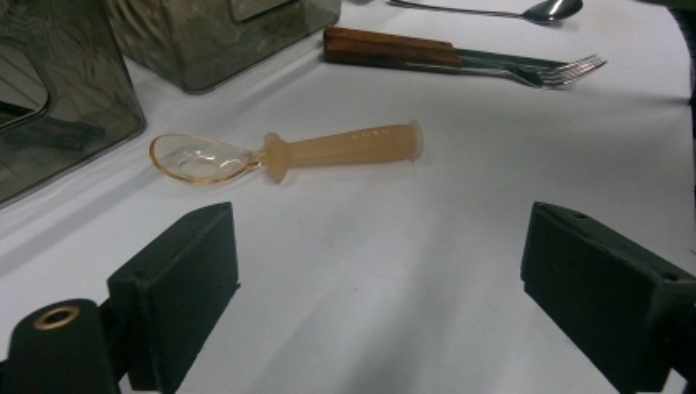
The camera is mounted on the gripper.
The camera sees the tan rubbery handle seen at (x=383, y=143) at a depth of 7 in.
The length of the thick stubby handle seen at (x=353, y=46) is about 4 in.
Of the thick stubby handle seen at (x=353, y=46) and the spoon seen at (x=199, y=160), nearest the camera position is the spoon.
